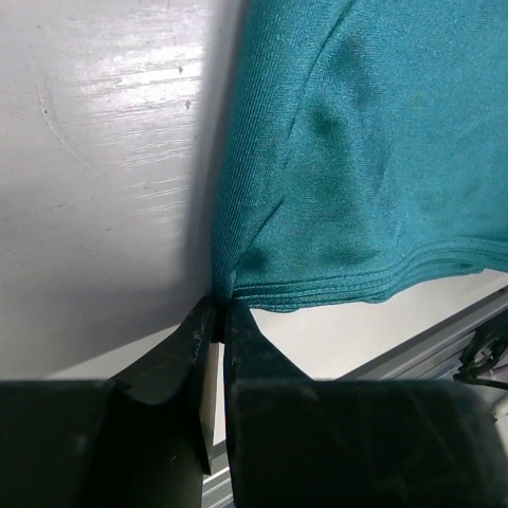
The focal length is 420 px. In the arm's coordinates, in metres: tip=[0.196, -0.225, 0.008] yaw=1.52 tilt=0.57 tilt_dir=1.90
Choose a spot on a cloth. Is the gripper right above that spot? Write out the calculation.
Cloth: pixel (399, 156)
Where the gripper would land: (220, 301)
Gap right in the picture ≈ 0.078 m
Gap up in the picture ≈ 0.038 m
Picture right, in the arm's axes = (cos(yaw), sin(yaw)) = (cos(1.52), sin(1.52)) = (0.051, 0.999)
Picture up, in the arm's axes = (-sin(yaw), cos(yaw)) = (-0.999, 0.051)
Move = gap right * picture right + gap up * picture up = 0.078 * (0.051, 0.999) + 0.038 * (-0.999, 0.051) = (-0.034, 0.080) m
New position = tip + move = (0.196, -0.225) + (-0.034, 0.080) = (0.162, -0.145) m
Length of the move = sqrt((-0.034)^2 + 0.080^2) = 0.087 m
Lined up (within 0.02 m)? 0.087 >= 0.02, so no
